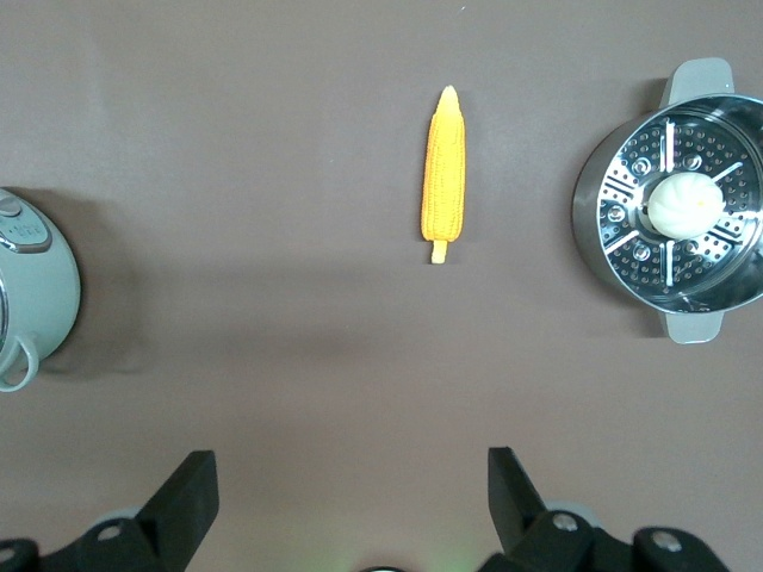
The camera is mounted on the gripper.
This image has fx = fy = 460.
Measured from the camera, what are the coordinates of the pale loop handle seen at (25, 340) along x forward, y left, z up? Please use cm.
[51.2, 40.3, -5.9]
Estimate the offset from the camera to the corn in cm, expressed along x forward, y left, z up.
[53.6, -7.2, 16.5]
